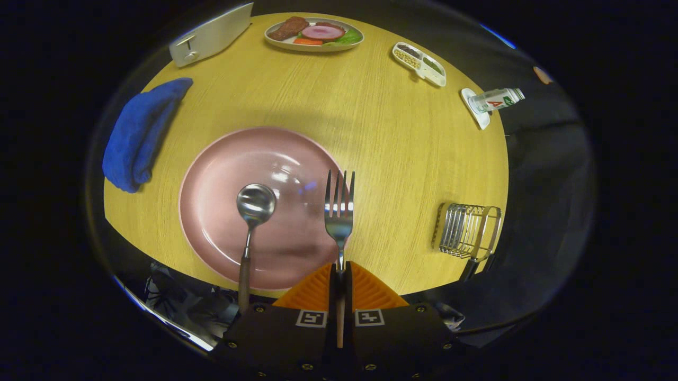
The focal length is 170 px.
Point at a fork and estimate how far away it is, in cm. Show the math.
Position in the image: (337, 213)
Opposite edges: (325, 222), (352, 223)
Size in pixels = sqrt((352 - 325)^2 + (223 - 222)^2) = 27 px
True size: about 2.4 cm
Distance from the camera = focal length * true size / size in pixels = 170 * 2.4 / 27 = 15.1 cm
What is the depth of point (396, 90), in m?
0.249
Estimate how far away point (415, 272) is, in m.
0.275
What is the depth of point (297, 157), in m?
0.188
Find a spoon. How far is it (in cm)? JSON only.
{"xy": [255, 200], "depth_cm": 17.6}
